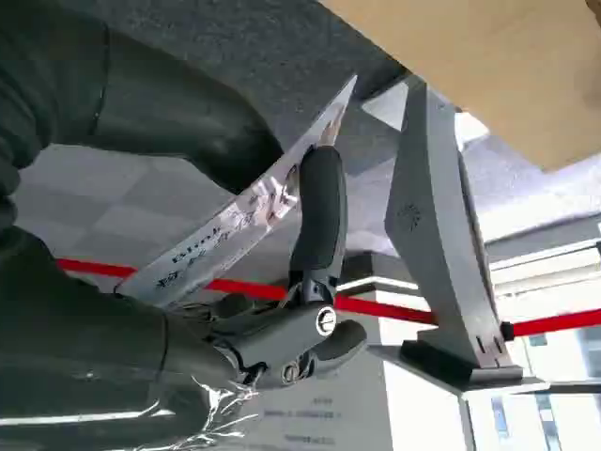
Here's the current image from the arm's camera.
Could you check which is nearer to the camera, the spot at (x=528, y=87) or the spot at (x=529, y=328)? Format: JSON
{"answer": "spot at (x=528, y=87)"}
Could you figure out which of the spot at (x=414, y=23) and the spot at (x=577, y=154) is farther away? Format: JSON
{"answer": "spot at (x=577, y=154)"}
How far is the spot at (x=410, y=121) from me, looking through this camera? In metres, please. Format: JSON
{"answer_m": 1.40}
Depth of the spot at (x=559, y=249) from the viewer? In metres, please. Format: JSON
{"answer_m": 3.00}
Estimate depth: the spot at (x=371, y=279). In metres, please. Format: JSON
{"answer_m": 3.29}
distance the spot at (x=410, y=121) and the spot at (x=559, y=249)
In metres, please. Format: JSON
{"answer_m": 2.28}
